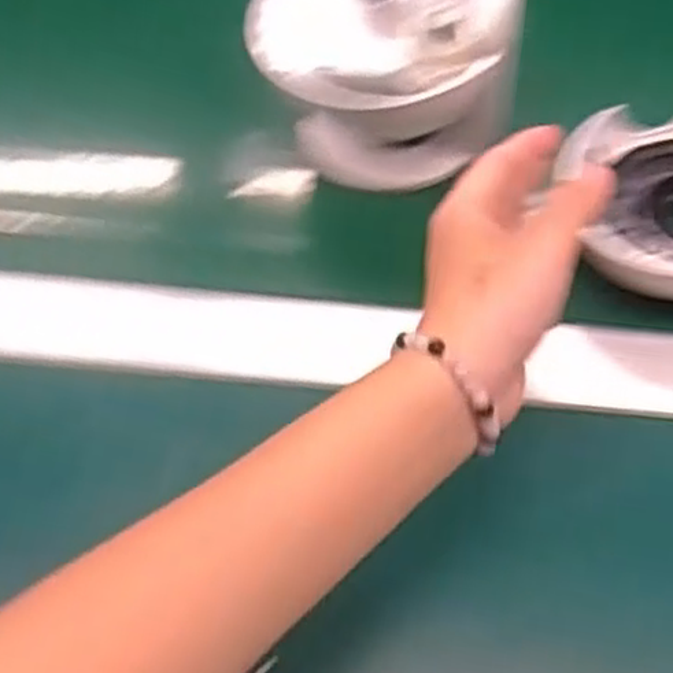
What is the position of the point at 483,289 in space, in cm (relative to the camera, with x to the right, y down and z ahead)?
(4.9, -1.6, 32.3)

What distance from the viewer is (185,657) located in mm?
297

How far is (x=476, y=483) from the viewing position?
414mm

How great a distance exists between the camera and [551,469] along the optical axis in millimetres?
418

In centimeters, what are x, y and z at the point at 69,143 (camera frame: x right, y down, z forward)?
(-25.1, -18.5, 96.9)

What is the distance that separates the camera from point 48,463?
44.4 cm

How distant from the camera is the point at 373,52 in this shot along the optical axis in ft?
1.55

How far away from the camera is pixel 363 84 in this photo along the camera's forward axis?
0.45m

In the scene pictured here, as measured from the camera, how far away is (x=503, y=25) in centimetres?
44.0

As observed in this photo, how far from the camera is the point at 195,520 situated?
0.30m

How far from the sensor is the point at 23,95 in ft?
3.06
